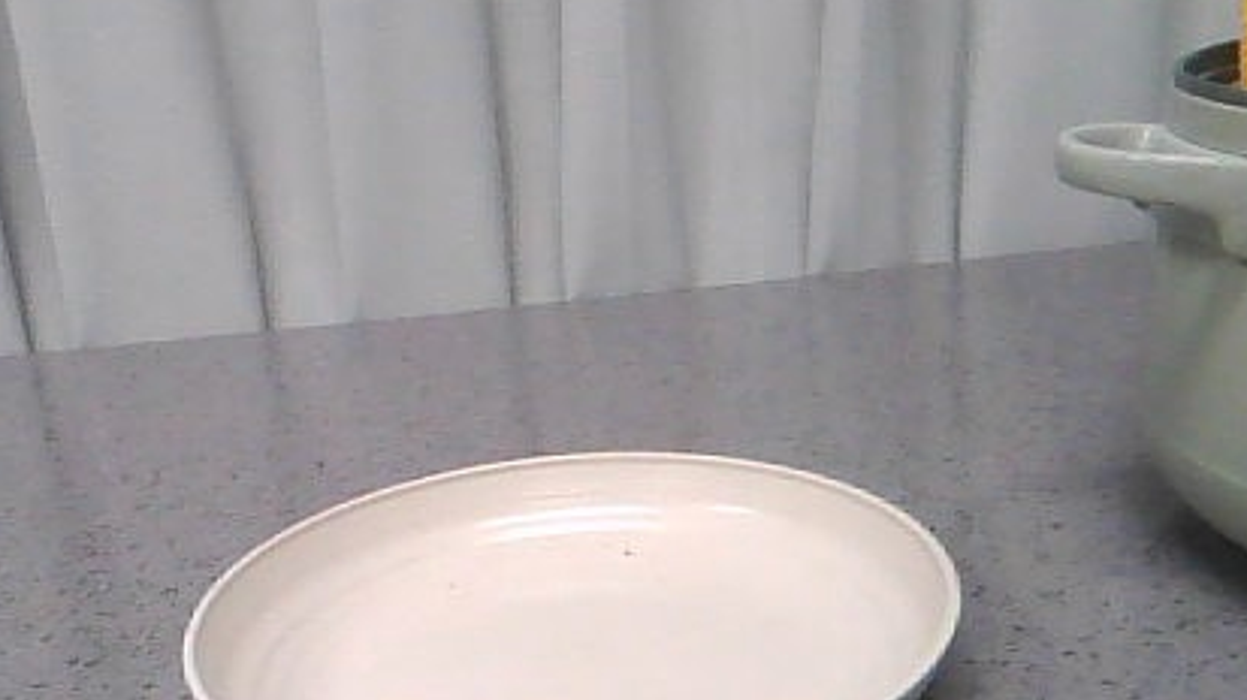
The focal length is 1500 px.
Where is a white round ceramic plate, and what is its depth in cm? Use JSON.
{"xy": [771, 607], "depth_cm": 41.4}
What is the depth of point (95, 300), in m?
0.768
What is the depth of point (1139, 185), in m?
0.377
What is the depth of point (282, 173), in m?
0.768
